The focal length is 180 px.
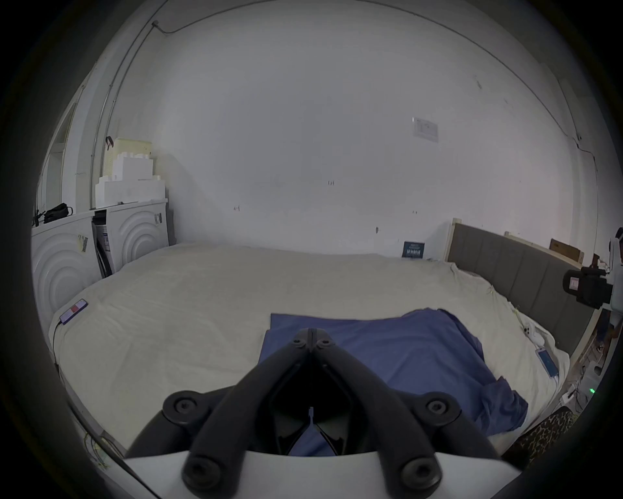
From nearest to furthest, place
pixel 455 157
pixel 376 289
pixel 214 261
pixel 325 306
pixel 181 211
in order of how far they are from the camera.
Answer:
1. pixel 325 306
2. pixel 376 289
3. pixel 214 261
4. pixel 455 157
5. pixel 181 211

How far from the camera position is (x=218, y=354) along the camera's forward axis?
353mm

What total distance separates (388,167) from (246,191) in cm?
98.8

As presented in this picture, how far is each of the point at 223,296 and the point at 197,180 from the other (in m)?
1.06

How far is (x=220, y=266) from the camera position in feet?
2.69

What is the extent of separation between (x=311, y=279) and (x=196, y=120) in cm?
149.2

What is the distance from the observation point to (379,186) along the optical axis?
3.707 ft

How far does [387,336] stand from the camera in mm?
447

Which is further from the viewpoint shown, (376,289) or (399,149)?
(399,149)

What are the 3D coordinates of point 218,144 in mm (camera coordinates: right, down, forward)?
(-681, -772, 1089)

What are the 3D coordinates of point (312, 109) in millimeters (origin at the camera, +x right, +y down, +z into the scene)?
(5, -943, 1002)

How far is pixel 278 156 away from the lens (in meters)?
1.11

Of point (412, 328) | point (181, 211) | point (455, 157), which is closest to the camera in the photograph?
point (412, 328)

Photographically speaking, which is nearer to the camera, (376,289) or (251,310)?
(251,310)

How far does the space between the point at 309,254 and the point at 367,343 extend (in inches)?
30.22

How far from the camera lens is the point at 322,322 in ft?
1.65

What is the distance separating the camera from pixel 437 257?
4.050ft

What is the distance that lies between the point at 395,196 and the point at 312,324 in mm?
1040

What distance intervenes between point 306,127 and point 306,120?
0.179 feet

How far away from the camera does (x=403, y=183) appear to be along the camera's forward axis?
1112 mm

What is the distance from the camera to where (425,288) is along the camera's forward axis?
2.396 feet

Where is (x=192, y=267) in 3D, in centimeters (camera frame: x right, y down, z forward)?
(-58.5, 8.5, 77.7)
